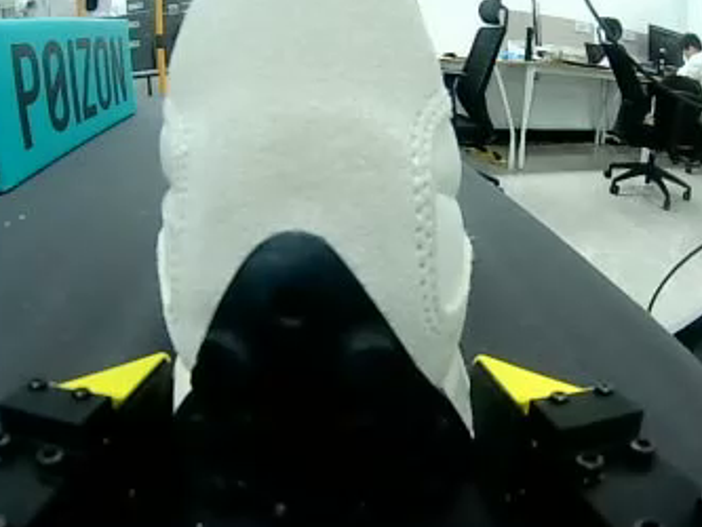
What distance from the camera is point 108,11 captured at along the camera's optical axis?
7.251 ft

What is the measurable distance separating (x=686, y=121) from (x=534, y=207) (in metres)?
1.166

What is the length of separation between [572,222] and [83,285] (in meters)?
2.321

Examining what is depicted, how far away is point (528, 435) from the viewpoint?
79mm

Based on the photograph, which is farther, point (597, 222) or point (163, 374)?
point (597, 222)

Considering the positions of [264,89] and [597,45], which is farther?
[597,45]

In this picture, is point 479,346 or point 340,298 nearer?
point 340,298

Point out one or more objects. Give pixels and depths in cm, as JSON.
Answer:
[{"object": "black side logo", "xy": [298, 325], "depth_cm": 6.7}]

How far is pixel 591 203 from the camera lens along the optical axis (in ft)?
7.637

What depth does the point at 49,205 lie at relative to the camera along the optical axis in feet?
0.905

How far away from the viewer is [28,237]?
227mm

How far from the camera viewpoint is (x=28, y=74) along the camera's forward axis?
0.319 metres

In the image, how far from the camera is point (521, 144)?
290.6 cm

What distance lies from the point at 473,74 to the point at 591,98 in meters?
1.930

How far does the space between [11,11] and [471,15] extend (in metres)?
3.692

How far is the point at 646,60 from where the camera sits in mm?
3141

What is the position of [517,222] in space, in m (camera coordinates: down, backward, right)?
(-0.023, -0.262, 0.103)

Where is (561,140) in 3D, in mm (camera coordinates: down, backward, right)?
(-1022, -3481, 1868)
